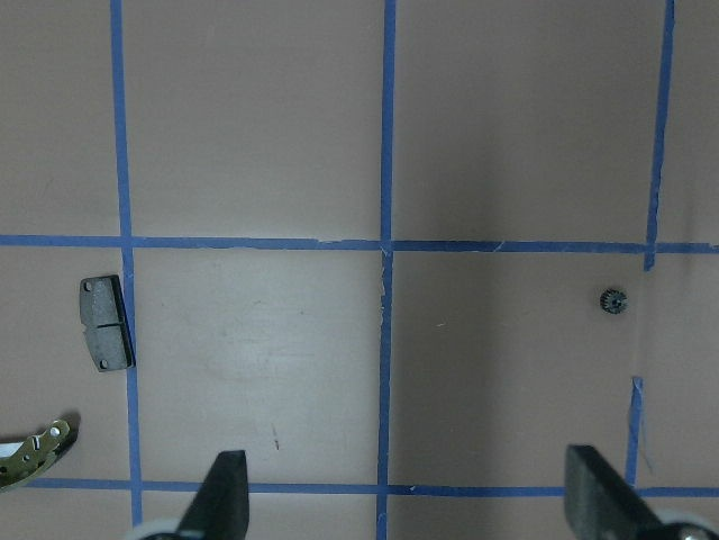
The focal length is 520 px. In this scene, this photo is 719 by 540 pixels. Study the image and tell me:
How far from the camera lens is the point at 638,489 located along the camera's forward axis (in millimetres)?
509

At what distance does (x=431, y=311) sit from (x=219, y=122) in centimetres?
26.0

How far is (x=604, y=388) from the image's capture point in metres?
0.497

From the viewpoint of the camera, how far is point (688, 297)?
486 millimetres

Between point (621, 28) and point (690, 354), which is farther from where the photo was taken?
point (690, 354)

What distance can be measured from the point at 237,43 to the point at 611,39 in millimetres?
330

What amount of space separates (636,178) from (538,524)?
346 millimetres

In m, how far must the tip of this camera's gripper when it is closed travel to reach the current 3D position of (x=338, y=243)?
0.332

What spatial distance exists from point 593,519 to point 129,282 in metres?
0.455

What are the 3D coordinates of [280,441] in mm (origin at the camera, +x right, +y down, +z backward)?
(-80, 164, -506)

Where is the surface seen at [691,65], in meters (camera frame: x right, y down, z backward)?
(0.292, -0.183, -0.460)

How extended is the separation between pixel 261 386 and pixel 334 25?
0.337 m

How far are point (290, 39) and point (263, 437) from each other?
36.9cm

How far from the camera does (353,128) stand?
469 mm

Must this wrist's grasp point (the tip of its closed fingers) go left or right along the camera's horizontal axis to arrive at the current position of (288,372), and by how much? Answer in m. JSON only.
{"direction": "left", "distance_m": 0.083}

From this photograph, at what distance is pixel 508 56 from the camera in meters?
0.460

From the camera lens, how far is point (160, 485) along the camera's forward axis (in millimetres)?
513

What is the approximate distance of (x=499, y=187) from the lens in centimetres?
47.5

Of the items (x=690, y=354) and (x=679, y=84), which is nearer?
(x=679, y=84)

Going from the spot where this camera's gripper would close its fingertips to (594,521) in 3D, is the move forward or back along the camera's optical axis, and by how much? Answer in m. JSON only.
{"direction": "back", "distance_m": 0.034}

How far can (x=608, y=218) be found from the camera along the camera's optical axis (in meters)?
0.477

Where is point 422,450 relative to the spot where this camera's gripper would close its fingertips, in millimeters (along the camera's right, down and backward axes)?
(46, 116, -346)

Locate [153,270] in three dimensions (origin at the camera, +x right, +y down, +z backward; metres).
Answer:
(-0.195, -0.001, -0.486)

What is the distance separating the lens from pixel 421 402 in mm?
500
